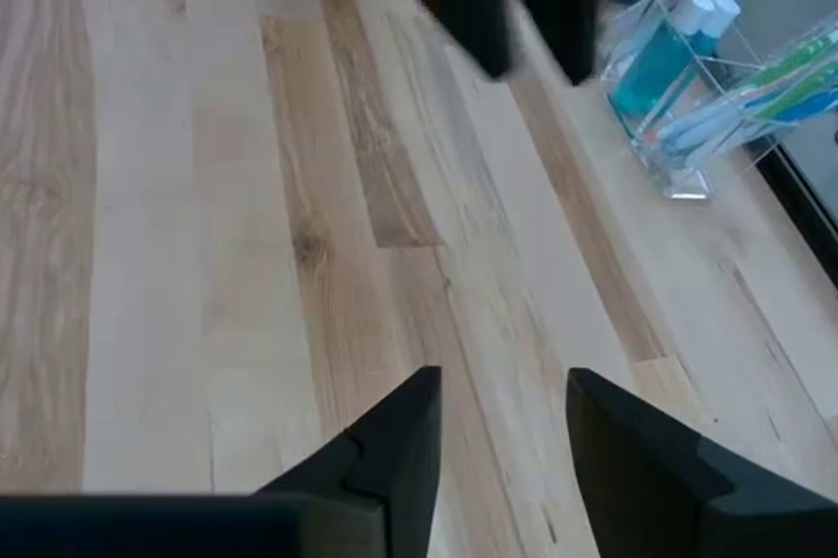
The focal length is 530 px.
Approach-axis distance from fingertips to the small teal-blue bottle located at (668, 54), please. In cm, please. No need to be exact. 33 cm.
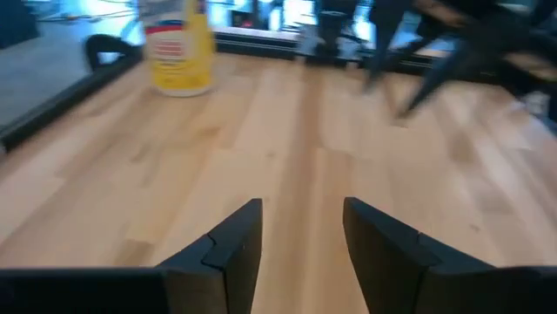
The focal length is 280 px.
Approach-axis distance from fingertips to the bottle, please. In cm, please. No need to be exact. 33 cm.
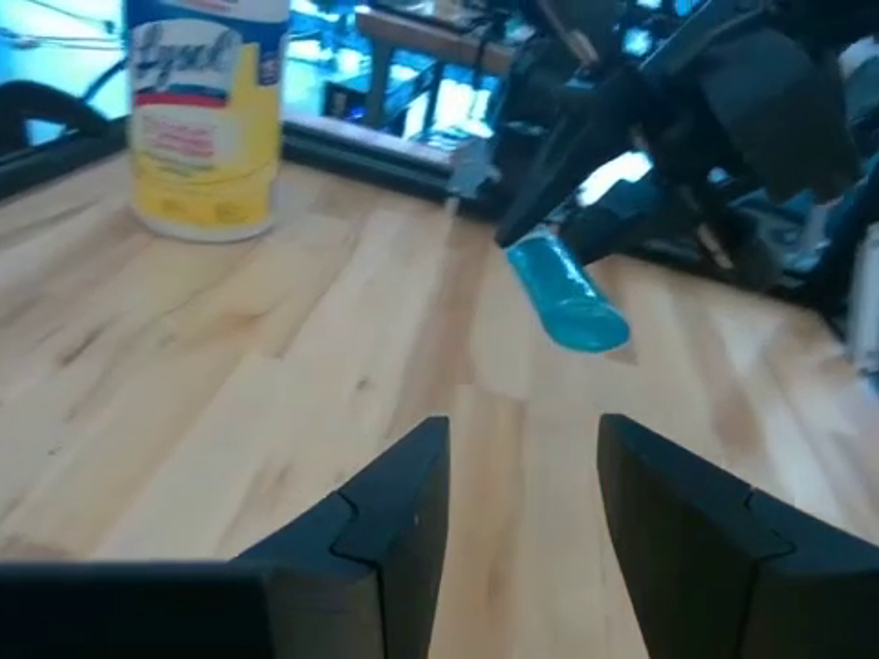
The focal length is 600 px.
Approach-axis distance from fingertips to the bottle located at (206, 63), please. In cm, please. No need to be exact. 32 cm.
